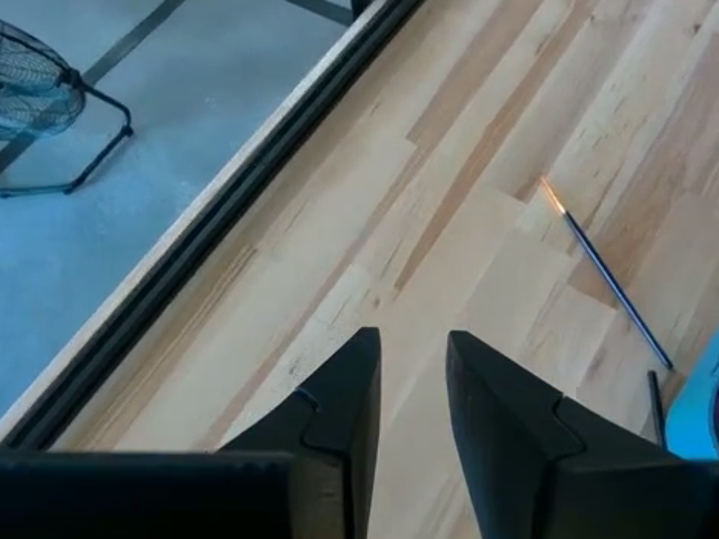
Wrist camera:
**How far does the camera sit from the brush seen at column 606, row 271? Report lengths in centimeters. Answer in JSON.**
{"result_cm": 34.7}

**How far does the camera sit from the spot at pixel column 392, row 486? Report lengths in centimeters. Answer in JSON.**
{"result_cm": 30.6}

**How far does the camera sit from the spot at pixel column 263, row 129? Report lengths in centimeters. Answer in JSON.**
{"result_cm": 41.7}

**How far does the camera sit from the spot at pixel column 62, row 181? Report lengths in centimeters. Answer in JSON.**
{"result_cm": 151.8}

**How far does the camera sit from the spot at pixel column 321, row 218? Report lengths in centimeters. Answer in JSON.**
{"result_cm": 38.8}

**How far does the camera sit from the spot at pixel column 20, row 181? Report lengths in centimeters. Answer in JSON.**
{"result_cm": 153.4}

